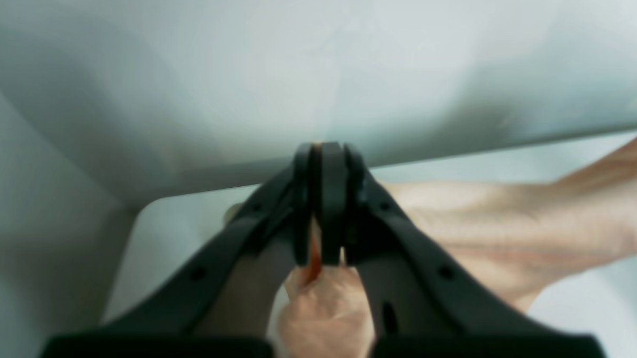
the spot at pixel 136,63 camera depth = 504 mm.
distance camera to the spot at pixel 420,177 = 578 mm.
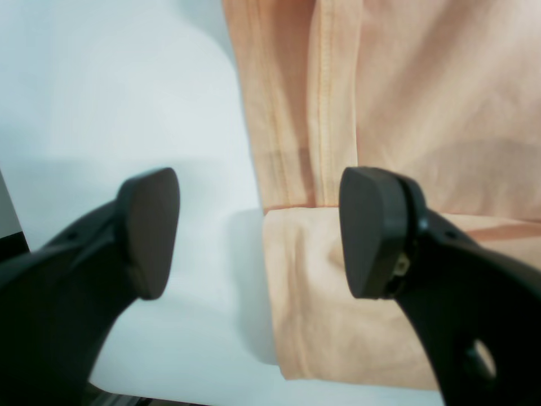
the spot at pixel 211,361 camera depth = 251 mm.
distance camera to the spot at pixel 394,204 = 76 mm.
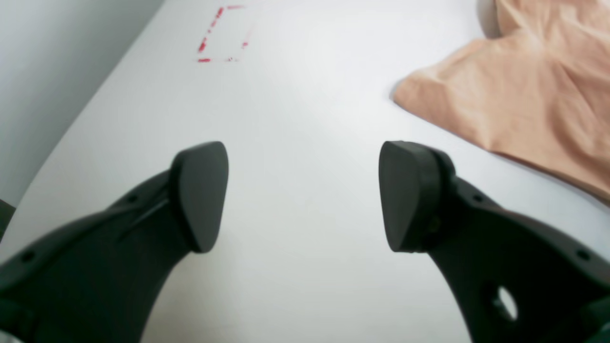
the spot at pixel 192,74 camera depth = 385 mm.
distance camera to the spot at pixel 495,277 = 64 mm.
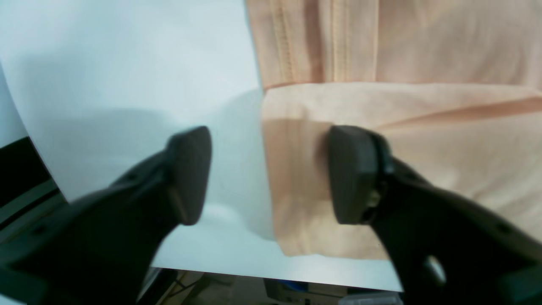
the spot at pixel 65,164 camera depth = 224 mm.
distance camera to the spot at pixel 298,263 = 190 mm.
